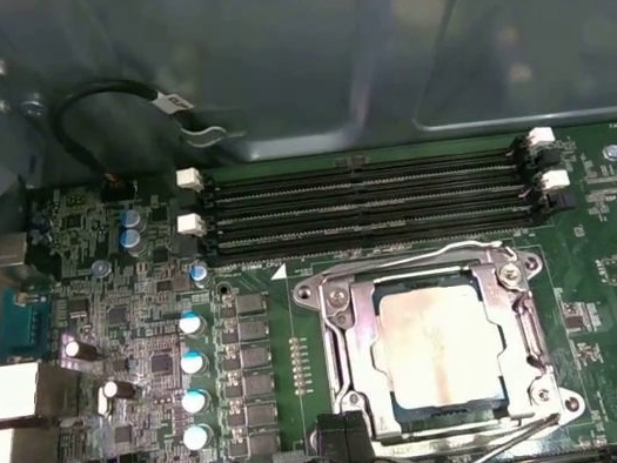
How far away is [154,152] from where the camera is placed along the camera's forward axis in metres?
0.195

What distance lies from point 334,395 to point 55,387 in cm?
9.8

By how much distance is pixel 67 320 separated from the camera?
18.4 centimetres

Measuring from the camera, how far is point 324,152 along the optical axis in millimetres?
212

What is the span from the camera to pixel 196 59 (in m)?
0.155

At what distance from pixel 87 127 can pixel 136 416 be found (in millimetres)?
108

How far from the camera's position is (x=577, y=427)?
16.6 cm

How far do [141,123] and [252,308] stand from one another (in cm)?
8.1

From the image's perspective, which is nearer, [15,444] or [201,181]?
[15,444]

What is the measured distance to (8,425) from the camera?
146mm

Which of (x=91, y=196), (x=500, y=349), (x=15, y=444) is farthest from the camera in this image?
(x=91, y=196)

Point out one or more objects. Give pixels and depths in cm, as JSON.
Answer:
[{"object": "cover", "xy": [346, 320], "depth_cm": 17.9}, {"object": "green motherboard", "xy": [152, 343], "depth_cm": 18.1}, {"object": "cpu", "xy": [440, 346], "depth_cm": 17.1}]

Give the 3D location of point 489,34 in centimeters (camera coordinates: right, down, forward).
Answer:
(6.1, -6.7, 15.9)

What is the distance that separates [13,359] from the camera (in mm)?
173

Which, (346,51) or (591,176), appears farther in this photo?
(591,176)

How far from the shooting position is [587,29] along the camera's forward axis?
163 millimetres

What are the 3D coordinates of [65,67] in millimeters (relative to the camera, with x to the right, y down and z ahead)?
(-77, -52, 149)

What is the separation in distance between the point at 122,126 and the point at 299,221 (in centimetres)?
7.7
